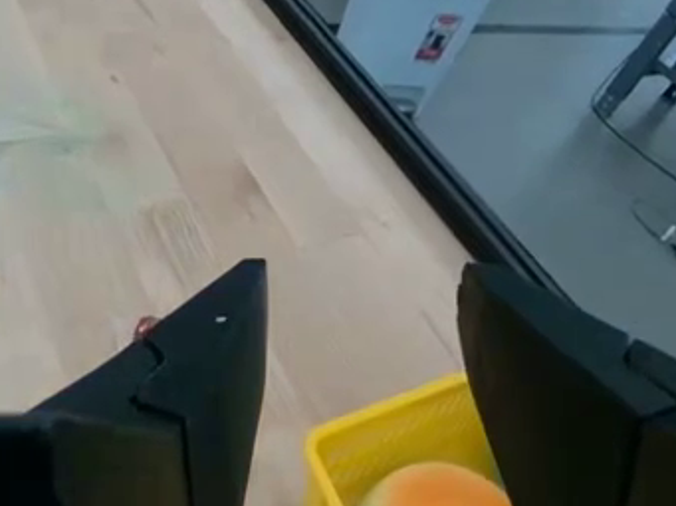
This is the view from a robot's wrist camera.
### To get the tool pointing straight at the small yellow basket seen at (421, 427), which way do I go and by how much?
A. 4.0 cm to the left, 13.5 cm up
B. 4.0 cm to the right, 13.5 cm up
C. 4.0 cm to the left, 13.5 cm down
D. 4.0 cm to the right, 13.5 cm down
D

### Quick one: depth of the small yellow basket?
A. 26.5 cm
B. 13.5 cm
A

